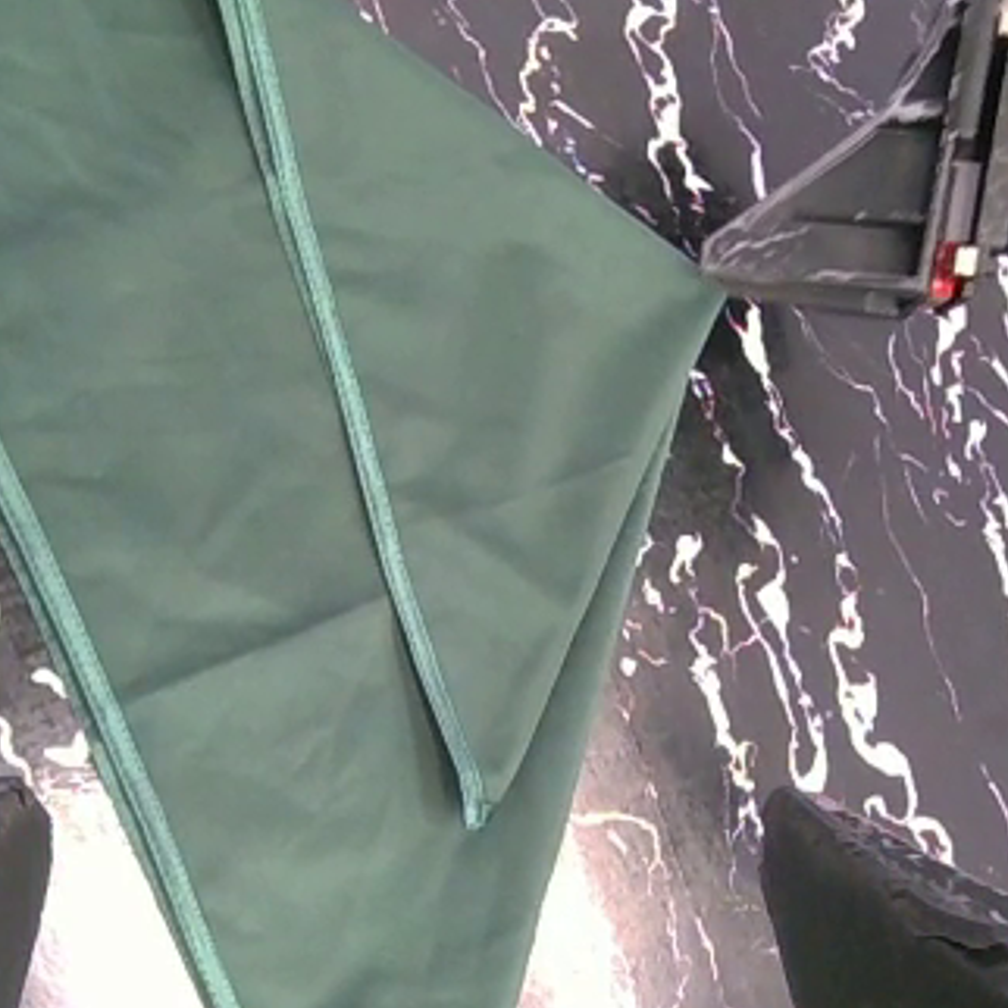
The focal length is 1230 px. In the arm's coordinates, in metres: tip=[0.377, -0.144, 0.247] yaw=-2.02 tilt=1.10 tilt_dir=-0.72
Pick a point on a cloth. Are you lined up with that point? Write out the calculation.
Cloth: at (308, 374)
Going straight down, the gripper lands at: (40, 838)
Offset right in the picture ~ 0.076 m
Offset up in the picture ~ 0.155 m
Picture right, in the arm's axes = (cos(yaw), sin(yaw)) = (cos(-2.02), sin(-2.02)) = (-0.434, -0.901)
Picture up, in the arm's axes = (-sin(yaw), cos(yaw)) = (0.901, -0.434)
Move = offset right * picture right + offset up * picture up = 0.076 * (-0.434, -0.901) + 0.155 * (0.901, -0.434) = (0.107, -0.136) m
New position = tip + move = (0.377, -0.144) + (0.107, -0.136) = (0.484, -0.280) m
Distance to move = sqrt(0.107**2 + (-0.136)**2) = 0.173 m
Lined up (within 0.02 m)? 0.173 >= 0.02, so no
